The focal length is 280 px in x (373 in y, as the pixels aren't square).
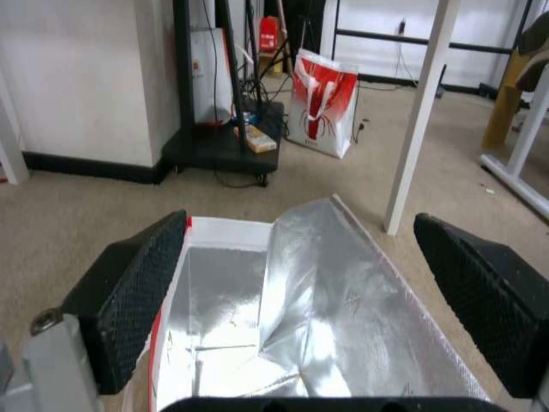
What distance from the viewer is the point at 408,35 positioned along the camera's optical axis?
8.320 ft

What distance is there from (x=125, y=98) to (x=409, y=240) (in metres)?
0.916

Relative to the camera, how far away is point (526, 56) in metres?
1.207

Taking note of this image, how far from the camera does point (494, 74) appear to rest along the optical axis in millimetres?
2570

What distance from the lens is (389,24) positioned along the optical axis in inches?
99.01

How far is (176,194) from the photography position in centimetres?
90.5

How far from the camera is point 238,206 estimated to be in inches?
35.00

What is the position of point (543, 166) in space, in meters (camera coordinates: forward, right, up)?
(1.386, 1.360, 0.156)

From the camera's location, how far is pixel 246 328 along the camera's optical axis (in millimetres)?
362

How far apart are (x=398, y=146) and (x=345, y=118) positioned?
1.379 feet

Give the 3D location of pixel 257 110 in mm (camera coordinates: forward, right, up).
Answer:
(1333, -87, 353)

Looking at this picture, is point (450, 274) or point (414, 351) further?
point (414, 351)

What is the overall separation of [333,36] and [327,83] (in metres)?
1.598

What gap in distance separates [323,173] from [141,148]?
669mm

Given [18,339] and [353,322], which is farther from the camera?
[18,339]

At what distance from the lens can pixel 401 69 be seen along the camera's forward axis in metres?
2.644

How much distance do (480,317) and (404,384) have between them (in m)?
0.202

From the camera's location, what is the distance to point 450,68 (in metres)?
2.609

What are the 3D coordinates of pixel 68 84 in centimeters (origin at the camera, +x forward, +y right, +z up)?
(82.6, -62.9, 28.1)

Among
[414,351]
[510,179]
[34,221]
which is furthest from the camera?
[510,179]

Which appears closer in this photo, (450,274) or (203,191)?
(450,274)

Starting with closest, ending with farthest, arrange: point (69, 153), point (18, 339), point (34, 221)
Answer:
point (18, 339) < point (34, 221) < point (69, 153)

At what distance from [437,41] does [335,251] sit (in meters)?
0.526
